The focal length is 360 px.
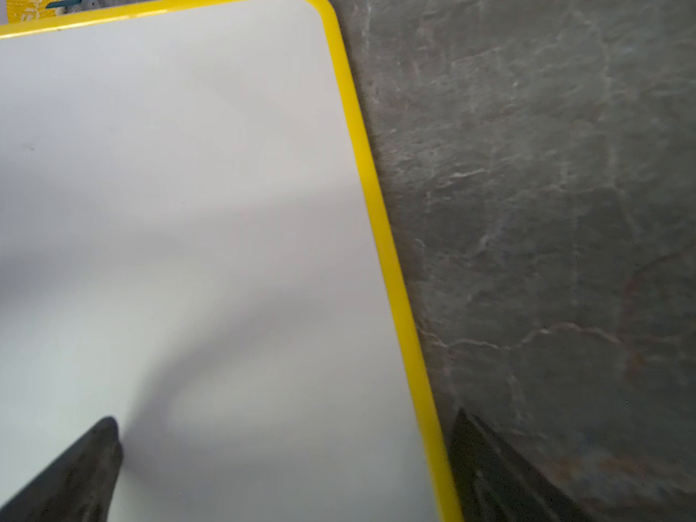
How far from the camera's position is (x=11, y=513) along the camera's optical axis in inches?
2.34

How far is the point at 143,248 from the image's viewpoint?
0.322ft

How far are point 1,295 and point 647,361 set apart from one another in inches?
6.39

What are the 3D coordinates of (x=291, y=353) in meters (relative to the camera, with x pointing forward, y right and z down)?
(0.103, -0.017, 0.024)

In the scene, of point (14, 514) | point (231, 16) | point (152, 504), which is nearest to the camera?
point (14, 514)

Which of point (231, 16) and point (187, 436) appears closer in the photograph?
point (187, 436)

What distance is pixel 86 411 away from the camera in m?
0.09

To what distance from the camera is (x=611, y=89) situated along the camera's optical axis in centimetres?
9.9

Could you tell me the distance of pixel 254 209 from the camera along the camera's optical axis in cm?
10.6

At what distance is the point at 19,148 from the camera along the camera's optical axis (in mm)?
95

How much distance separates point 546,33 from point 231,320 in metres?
0.11

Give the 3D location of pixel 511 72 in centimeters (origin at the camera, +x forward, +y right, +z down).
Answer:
(10.9, 4.5, -5.0)

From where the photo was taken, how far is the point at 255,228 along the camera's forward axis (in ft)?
0.34

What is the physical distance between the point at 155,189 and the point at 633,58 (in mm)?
128

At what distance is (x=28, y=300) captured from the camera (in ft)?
0.30

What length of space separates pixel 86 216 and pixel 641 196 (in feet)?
0.47

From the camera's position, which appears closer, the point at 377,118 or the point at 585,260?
the point at 585,260

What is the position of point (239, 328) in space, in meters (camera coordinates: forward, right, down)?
(0.101, -0.031, 0.018)

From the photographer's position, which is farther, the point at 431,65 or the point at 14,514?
the point at 431,65

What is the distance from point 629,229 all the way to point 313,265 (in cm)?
7.5

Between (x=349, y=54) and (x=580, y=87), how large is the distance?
0.07 metres

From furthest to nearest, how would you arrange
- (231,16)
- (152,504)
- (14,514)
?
(231,16) → (152,504) → (14,514)

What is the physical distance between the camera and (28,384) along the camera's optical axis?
8.8 cm
